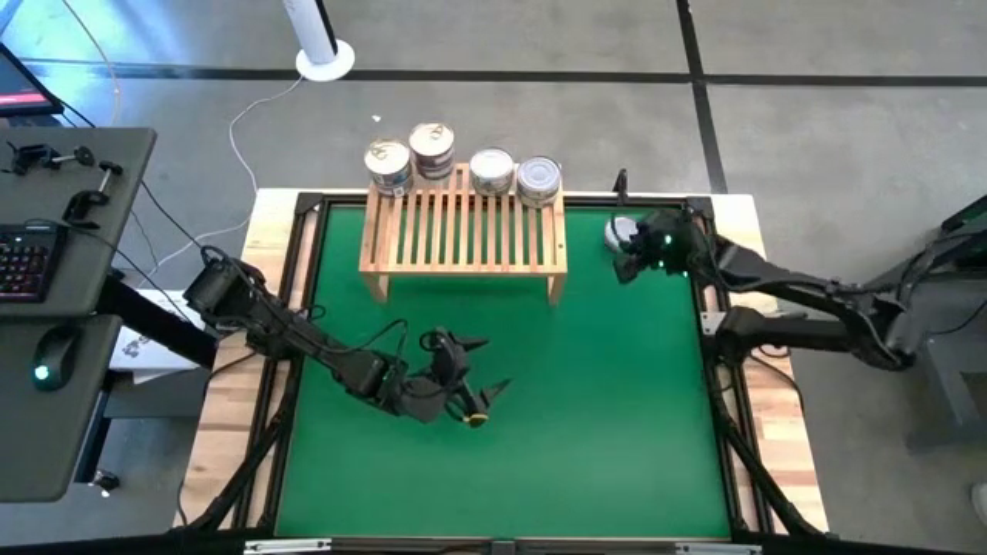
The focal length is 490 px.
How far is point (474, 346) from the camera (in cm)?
89.4
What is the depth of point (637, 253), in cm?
94.6
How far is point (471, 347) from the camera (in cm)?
89.5
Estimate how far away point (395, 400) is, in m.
0.74
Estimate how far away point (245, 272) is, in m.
0.70
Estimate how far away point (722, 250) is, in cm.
81.6
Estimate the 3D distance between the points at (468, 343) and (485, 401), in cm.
11.9
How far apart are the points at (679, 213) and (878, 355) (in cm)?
34.8
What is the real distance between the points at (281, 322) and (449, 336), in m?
0.28
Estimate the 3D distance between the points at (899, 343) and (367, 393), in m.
0.77
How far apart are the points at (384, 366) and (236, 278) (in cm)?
25.0
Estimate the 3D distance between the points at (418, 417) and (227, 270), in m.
0.34
